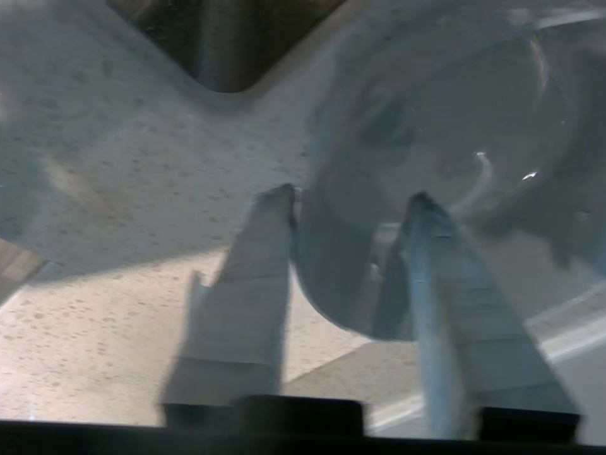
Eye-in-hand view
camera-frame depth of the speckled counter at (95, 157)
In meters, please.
Roughly 0.154 m from the viewpoint.

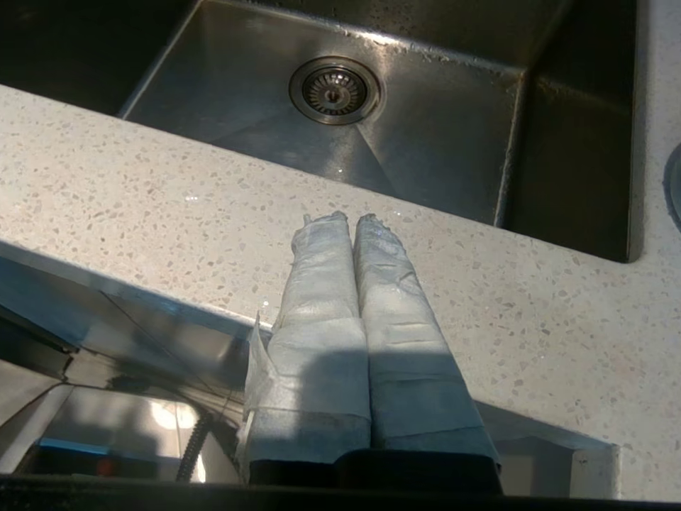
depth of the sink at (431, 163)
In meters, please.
Roughly 0.586 m from the viewpoint.

